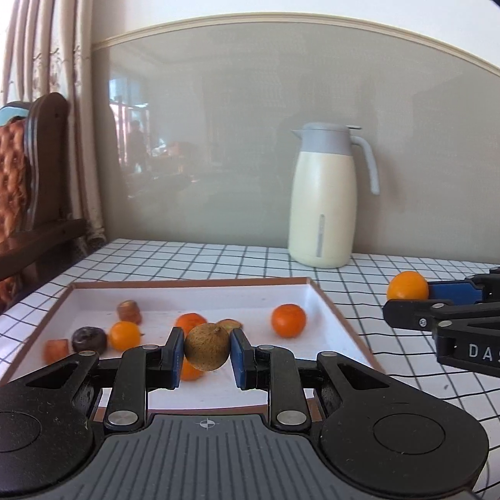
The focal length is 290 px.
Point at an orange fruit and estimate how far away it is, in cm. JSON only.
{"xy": [287, 318], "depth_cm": 31.4}
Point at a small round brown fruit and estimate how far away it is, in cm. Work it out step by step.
Position in the image: (206, 344)
Edges: (206, 322), (206, 370)
Size in the image = 370 − 322 = 48 px
Real size ≈ 2.4 cm
Depth = focal length × real size / size in the image = 290 × 2.4 / 48 = 14.5 cm
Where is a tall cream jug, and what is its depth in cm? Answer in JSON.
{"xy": [324, 197], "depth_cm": 47.1}
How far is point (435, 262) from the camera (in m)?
0.526
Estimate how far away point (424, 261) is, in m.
0.534
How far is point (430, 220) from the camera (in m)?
0.540
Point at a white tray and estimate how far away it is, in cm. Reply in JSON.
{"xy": [247, 301], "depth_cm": 38.4}
